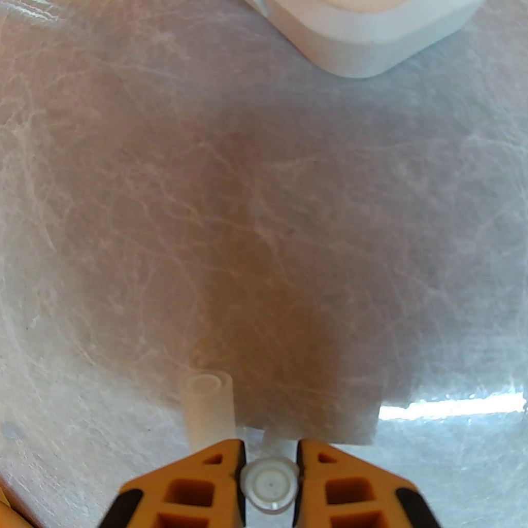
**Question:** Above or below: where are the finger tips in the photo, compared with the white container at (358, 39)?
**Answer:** Below.

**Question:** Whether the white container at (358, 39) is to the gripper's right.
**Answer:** Yes.

